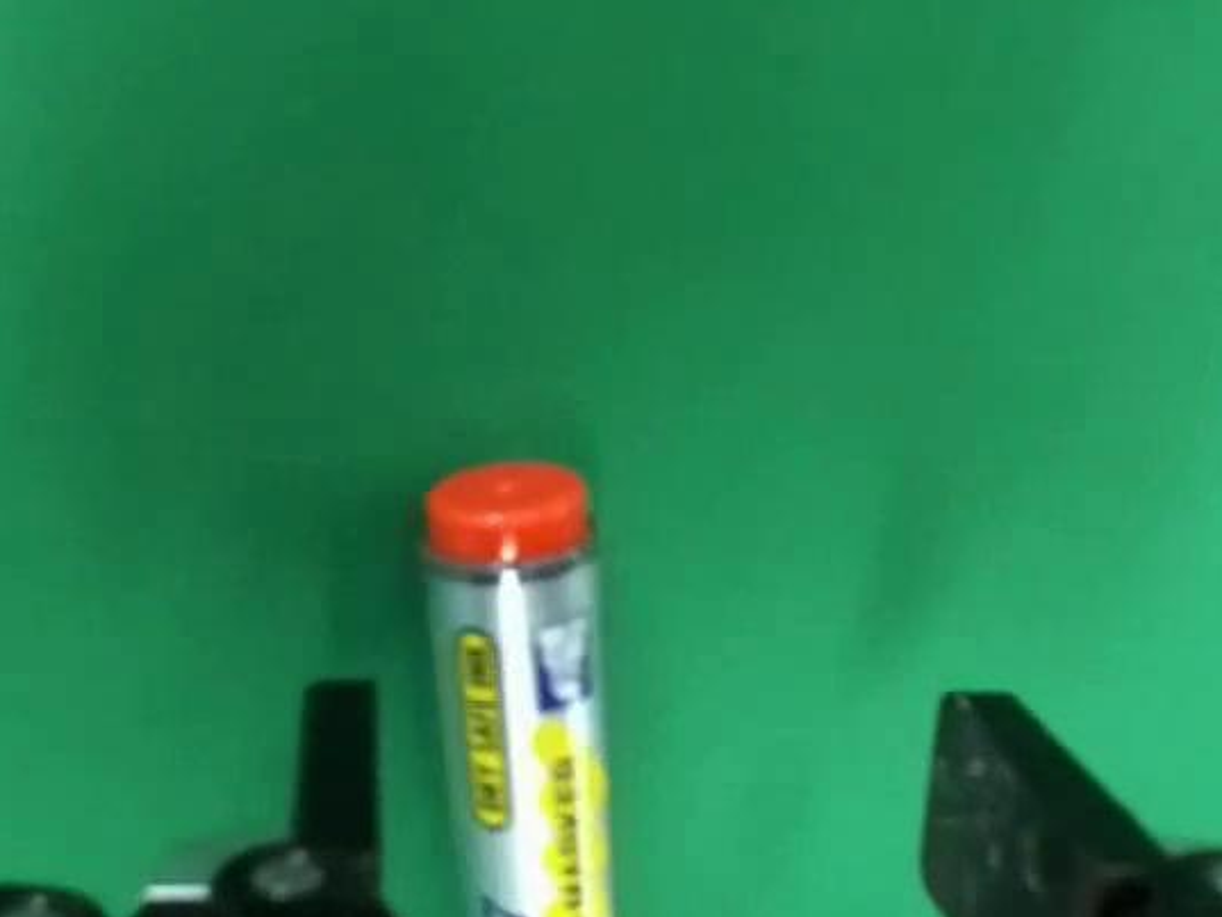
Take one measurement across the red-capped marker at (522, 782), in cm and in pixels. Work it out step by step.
Real size ≈ 1.6 cm
Endpoints: (458, 786), (605, 778)
Size in the image = √((605 - 458)² + (786 - 778)²) = 147 px
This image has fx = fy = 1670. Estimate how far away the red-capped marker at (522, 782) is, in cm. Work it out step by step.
Depth = focal length × real size / size in the image = 1670 × 1.6 / 147 = 18.2 cm
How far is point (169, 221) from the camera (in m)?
0.165
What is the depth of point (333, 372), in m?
0.175
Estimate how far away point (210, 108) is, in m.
0.162
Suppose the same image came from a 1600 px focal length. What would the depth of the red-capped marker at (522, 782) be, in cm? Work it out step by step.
Depth = focal length × real size / size in the image = 1600 × 1.6 / 147 = 17.4 cm
